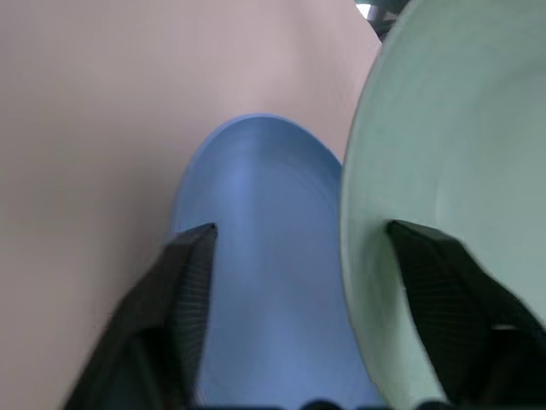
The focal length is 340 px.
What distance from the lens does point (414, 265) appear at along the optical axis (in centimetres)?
8.6

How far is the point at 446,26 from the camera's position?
0.108 meters

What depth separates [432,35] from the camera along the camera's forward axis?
0.105 m

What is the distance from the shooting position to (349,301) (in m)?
0.087

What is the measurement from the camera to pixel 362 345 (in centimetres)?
8.7

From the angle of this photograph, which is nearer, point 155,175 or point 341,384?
point 155,175

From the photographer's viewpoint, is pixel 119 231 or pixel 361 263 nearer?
pixel 361 263

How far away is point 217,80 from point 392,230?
14.4cm

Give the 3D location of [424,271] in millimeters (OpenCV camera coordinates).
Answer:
(37, 16, 81)

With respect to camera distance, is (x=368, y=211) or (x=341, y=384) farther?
(x=341, y=384)

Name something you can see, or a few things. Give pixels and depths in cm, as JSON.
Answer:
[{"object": "blue plate", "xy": [256, 257], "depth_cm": 17.8}]

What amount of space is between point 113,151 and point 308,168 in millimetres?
129

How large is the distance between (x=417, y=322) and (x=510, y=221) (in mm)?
68

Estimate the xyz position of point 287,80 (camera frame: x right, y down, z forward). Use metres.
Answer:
(0.014, -0.101, 0.271)

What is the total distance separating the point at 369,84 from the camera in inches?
3.41

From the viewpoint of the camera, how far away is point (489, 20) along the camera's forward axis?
11.4 cm

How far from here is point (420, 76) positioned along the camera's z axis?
0.357 feet
